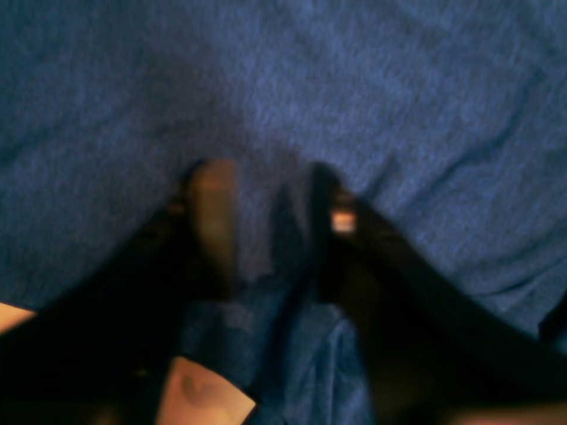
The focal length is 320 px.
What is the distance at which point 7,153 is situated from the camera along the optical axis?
114mm

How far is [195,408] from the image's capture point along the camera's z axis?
14.2 centimetres

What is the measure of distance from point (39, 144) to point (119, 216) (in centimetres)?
3.8

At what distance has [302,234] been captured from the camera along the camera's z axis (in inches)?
5.26

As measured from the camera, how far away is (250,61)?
0.12 meters

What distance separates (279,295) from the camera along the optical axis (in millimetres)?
138

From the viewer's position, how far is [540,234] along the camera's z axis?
144mm

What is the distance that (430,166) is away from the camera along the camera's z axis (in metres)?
0.14

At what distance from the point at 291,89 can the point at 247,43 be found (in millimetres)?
23

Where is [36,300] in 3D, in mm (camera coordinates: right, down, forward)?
(-100, 35, 125)

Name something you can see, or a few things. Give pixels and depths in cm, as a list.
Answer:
- t-shirt (67, 118): 11.5 cm

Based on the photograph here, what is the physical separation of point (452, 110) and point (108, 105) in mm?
135

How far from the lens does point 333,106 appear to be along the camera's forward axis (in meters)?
0.13

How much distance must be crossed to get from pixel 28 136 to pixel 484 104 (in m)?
0.18

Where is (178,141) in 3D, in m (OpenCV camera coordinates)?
(-0.041, -0.027, 0.123)
